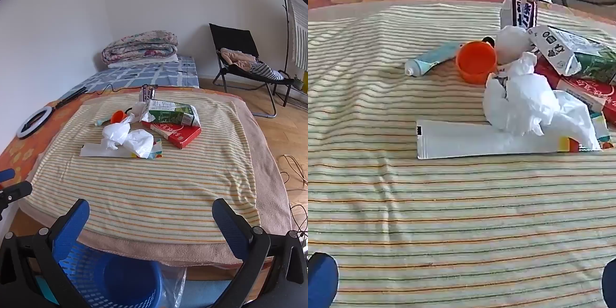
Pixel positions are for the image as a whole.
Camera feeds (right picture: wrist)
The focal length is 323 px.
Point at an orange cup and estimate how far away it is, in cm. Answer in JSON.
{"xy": [475, 60], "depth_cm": 34.4}
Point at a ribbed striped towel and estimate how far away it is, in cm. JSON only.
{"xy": [465, 213], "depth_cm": 25.1}
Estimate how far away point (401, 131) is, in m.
0.297
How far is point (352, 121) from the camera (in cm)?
29.2
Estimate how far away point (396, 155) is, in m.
0.279
